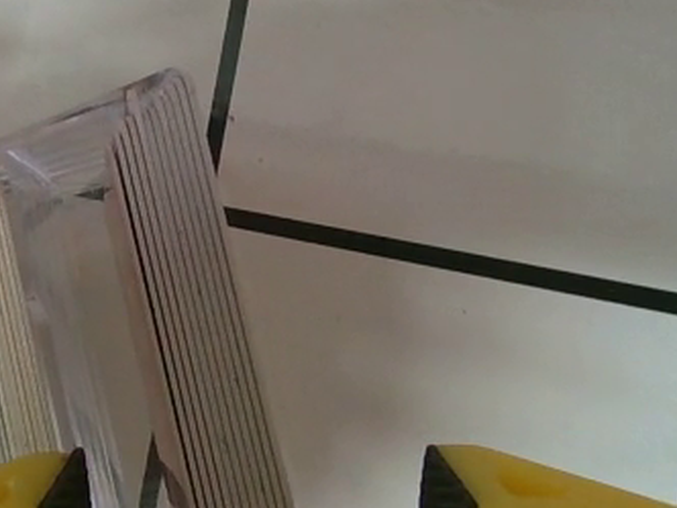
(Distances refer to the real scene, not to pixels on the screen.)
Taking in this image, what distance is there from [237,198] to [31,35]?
0.06m

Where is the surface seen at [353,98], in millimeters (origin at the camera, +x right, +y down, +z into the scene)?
(3, -31, 162)

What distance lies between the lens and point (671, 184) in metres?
0.15

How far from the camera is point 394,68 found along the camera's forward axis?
0.525 feet

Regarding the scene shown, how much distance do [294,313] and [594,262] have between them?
0.06 m

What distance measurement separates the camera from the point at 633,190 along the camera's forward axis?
0.503 ft

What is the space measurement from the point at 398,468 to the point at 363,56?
82 mm

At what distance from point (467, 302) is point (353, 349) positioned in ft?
0.08

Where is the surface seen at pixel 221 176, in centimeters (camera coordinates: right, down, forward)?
(-2.5, -1.6, 16.7)

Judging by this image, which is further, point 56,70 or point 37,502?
point 56,70

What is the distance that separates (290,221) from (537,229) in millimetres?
47

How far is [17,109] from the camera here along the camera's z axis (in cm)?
17.5

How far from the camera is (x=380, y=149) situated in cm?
16.1

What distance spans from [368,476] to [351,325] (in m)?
0.03

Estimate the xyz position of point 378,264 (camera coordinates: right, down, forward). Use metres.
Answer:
(0.007, 0.002, 0.162)

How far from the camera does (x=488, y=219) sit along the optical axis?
158mm

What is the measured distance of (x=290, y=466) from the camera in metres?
0.17

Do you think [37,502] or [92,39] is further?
[92,39]

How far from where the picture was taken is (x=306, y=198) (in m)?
0.16

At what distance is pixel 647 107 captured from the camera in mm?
153
